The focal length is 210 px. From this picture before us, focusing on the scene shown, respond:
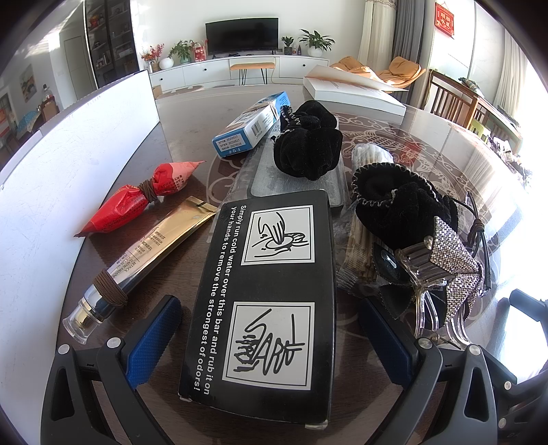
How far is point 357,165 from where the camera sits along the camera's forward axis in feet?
0.506

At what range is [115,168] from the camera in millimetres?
187

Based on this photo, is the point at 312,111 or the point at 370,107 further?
the point at 370,107

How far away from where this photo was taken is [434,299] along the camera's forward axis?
3.74 inches

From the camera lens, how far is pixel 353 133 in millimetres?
243

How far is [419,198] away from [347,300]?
0.233 ft

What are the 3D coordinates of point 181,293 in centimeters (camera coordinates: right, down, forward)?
(-5.4, 3.4, 11.9)

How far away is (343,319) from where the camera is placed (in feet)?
0.360

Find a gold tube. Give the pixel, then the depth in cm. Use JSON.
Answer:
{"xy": [144, 254], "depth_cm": 11.6}

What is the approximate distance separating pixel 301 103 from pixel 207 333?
369mm

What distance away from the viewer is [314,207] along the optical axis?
3.77 inches

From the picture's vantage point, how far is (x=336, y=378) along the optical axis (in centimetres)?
9.0

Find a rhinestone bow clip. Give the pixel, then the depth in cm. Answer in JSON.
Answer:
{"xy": [448, 274], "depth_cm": 6.6}

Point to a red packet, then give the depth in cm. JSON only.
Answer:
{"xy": [136, 199], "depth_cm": 14.4}

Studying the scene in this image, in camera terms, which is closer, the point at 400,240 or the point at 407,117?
the point at 400,240

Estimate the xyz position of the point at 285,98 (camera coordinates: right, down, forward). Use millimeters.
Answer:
(23, -189, 243)

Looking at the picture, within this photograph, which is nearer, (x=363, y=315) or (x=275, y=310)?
(x=275, y=310)

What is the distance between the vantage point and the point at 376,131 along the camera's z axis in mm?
256

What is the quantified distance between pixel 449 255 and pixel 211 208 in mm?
156

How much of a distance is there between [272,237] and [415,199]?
0.070m

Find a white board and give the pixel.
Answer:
[51, 178]
